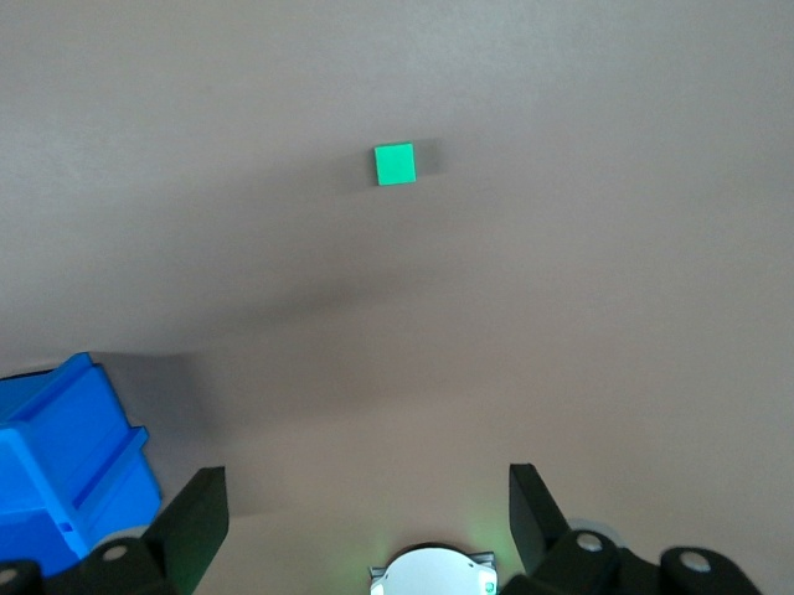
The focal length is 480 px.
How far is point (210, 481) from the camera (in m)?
0.138
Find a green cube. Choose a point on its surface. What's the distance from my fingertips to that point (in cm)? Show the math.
Where the fingertips would meet: pixel (368, 474), depth ≈ 16.4 cm
Green cube: pixel (395, 164), depth ≈ 45.3 cm
Forward = object depth − fingertip depth = 45.3 − 16.4 = 28.9 cm
Right of the fingertips ≈ 0.6 cm
Down from the fingertips ≈ -18.7 cm
Distance = √(forward² + right² + down²) = √(28.9² + 0.6² + (-18.7)²) = 34.4 cm
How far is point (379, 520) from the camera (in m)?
0.673
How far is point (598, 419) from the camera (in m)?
0.598
